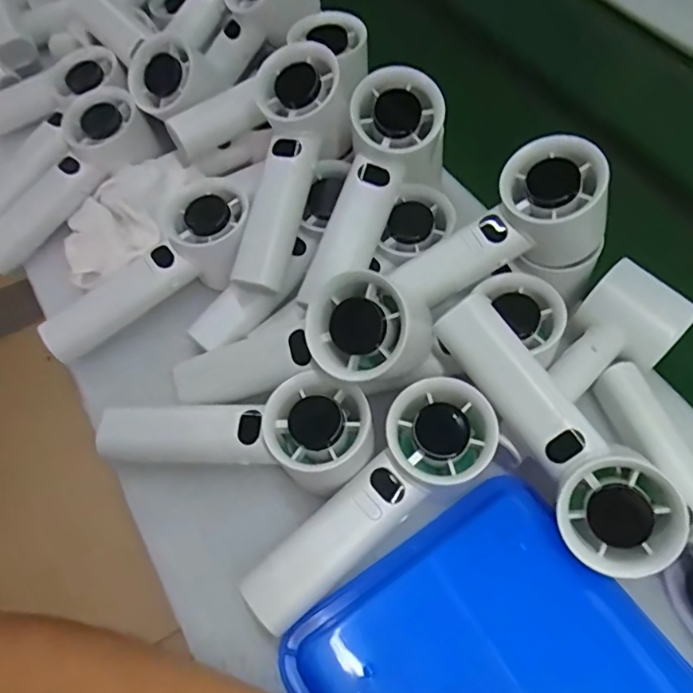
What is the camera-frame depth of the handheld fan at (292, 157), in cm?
38.3
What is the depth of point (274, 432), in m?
0.310
